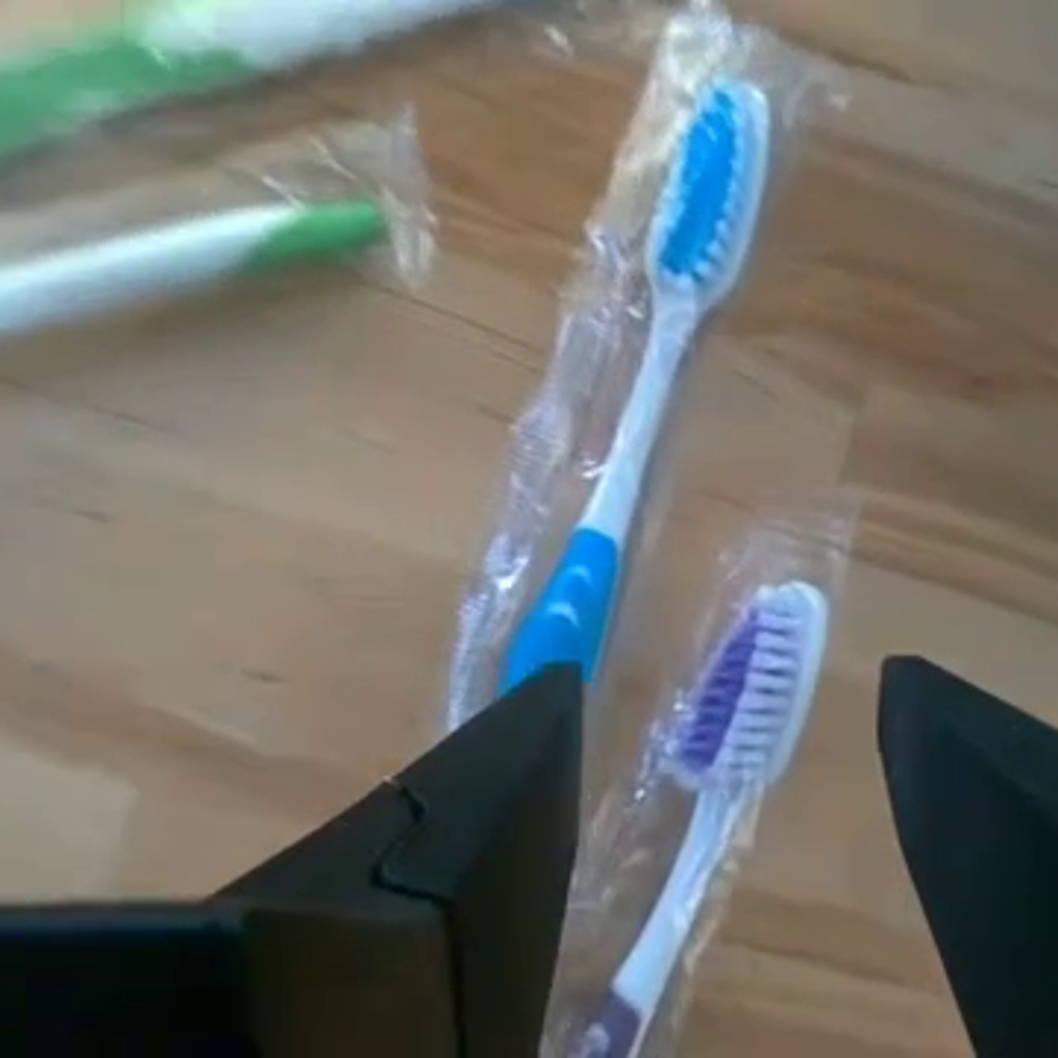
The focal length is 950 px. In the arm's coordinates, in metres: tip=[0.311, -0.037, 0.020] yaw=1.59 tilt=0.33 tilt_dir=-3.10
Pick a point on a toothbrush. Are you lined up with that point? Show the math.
Toothbrush: pixel (700, 230)
Going straight down, the gripper lands at: (735, 657)
Offset right in the picture: about -0.005 m
Offset up in the picture: about 0.058 m
Picture right, in the arm's axes = (cos(yaw), sin(yaw)) = (cos(1.59), sin(1.59)) = (-0.019, 1.000)
Picture up, in the arm's axes = (-sin(yaw), cos(yaw)) = (-1.000, -0.019)
Move = offset right * picture right + offset up * picture up = -0.005 * (-0.019, 1.000) + 0.058 * (-1.000, -0.019) = (-0.058, -0.006) m
Target = tip + move = (0.311, -0.037) + (-0.058, -0.006) = (0.253, -0.043) m
Distance to move = sqrt((-0.058)^2 + (-0.006)^2) = 0.058 m
Lined up (within 0.02 m)? 0.058 >= 0.02, so no
